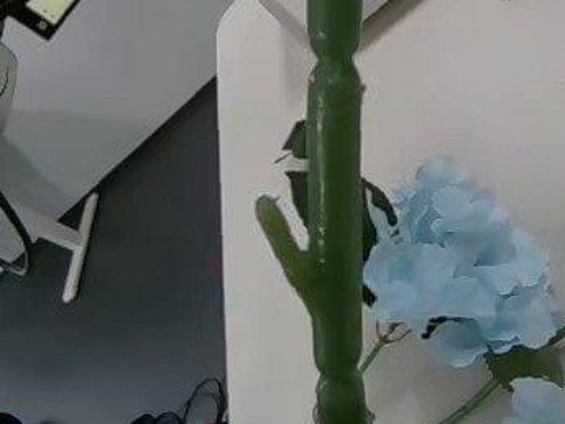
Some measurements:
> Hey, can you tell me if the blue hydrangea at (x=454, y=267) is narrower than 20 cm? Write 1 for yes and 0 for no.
1
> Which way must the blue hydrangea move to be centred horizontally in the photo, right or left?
Left
